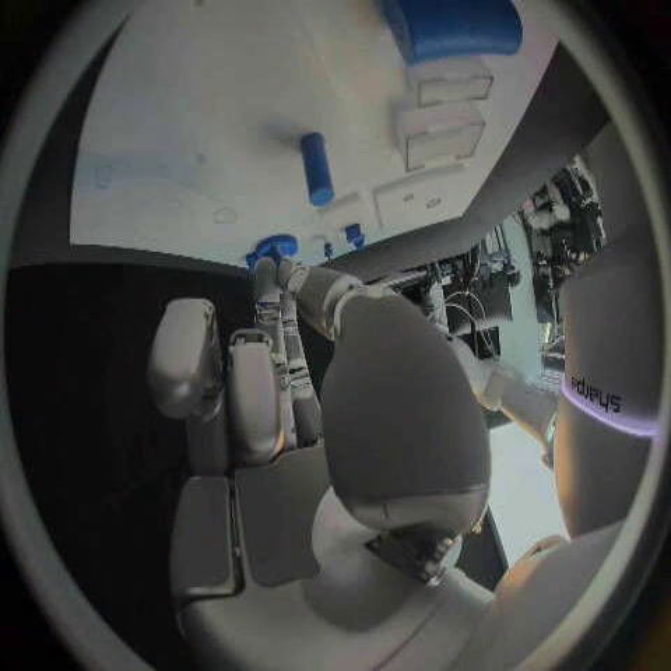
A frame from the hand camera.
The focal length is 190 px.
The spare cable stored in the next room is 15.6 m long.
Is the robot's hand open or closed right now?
It looks partly closed, with some fingertips meeting at a blue piece.
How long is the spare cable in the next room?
15.6 m
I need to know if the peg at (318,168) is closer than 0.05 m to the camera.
no
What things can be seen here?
Robot hand, white surface, blue pieces, clear boxes, cables
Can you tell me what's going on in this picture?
A fisheye view shows a pale robot hand with jointed fingers near a white surface that holds blue pieces and clear boxes.
